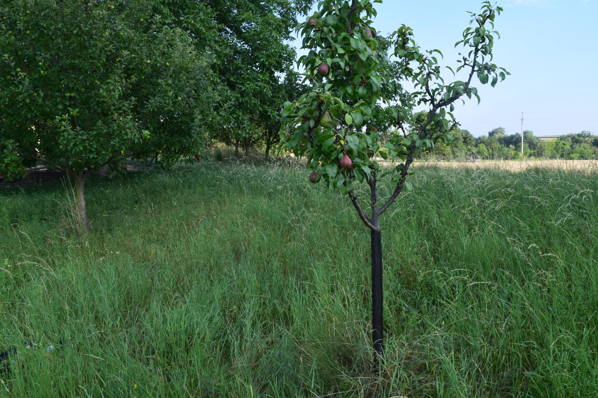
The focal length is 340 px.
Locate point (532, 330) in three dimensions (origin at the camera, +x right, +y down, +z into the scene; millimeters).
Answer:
(1542, 869, 2258)

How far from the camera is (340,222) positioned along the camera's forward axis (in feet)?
14.8

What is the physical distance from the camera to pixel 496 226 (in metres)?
3.95

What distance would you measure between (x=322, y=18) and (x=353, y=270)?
7.15ft

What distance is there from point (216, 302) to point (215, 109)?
913 cm

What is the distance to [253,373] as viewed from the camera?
88.6 inches

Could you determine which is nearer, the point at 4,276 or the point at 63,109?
the point at 4,276

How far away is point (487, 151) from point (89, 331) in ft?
29.2

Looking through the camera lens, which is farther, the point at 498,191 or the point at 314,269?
the point at 498,191

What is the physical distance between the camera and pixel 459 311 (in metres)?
2.54

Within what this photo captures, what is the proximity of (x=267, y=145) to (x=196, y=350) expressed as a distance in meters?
18.0

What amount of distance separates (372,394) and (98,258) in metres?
3.99

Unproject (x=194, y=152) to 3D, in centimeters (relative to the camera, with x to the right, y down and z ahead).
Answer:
(-241, -106, 787)

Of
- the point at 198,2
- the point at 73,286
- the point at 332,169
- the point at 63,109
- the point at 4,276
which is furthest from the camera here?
the point at 198,2

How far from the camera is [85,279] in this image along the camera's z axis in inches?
144

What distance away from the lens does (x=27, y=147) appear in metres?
6.59

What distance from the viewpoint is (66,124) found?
547 cm

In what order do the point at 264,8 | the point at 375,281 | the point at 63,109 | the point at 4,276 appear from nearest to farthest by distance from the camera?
1. the point at 375,281
2. the point at 4,276
3. the point at 63,109
4. the point at 264,8

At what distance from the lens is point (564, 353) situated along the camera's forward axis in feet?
6.64

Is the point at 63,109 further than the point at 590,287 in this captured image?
Yes

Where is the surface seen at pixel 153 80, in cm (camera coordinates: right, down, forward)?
(-285, -231, 669)

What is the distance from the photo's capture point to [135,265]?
157 inches

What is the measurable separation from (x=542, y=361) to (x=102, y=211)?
7.88 metres
